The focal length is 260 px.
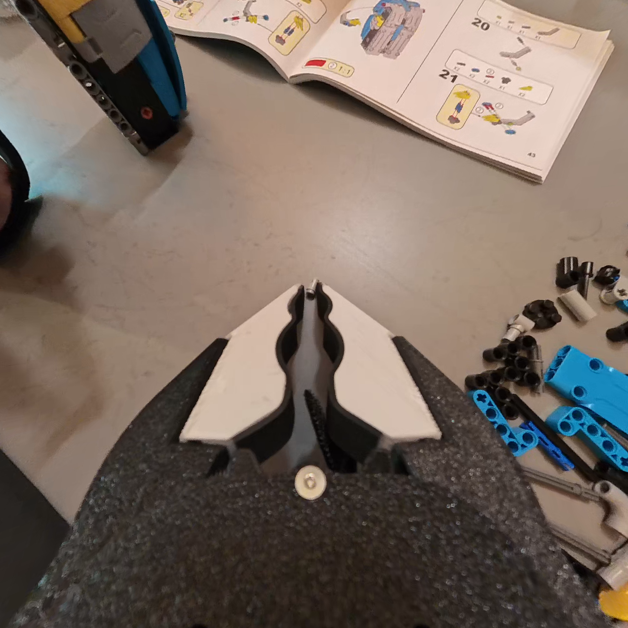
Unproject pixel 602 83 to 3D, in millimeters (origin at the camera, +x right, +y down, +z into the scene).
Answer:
(193, -154, 176)

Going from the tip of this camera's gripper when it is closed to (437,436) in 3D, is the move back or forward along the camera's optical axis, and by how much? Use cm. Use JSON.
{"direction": "back", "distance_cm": 8.8}

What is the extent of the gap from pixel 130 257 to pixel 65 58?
10.0 cm

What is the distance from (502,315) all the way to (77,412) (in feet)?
0.795

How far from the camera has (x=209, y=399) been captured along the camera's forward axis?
0.073 m

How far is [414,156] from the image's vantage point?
174 mm

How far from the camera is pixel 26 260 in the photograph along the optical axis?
17.6 centimetres

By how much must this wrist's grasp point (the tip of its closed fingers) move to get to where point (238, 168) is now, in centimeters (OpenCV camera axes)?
(-5.1, -8.5, 3.0)

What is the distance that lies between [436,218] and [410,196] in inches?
0.85

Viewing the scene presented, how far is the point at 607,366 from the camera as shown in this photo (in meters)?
0.128

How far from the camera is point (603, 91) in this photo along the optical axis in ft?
0.573

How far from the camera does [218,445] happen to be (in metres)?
0.062

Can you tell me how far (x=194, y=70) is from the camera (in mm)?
208

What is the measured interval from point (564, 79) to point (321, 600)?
0.294 metres

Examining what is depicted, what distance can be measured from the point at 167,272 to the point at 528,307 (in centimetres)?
21.0

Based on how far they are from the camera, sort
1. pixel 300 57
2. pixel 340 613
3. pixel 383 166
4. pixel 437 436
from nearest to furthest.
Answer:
pixel 340 613 → pixel 437 436 → pixel 383 166 → pixel 300 57

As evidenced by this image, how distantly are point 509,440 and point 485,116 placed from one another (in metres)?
0.197

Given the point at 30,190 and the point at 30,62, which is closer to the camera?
the point at 30,190

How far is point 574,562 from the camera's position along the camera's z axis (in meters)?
0.111

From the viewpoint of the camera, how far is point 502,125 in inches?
6.73

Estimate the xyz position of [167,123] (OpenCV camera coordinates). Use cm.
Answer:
(-10.2, -13.3, 18.4)

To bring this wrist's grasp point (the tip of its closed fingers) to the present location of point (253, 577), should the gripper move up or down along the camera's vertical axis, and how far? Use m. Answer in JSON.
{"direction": "down", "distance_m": 0.055}

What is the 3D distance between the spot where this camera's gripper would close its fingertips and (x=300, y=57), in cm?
18.1

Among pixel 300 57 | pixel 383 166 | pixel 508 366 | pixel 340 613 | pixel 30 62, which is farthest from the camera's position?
pixel 30 62

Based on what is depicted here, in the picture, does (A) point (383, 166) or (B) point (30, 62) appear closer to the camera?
(A) point (383, 166)

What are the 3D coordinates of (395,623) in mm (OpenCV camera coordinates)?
(11, 43, 36)

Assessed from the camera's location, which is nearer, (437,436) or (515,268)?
(437,436)
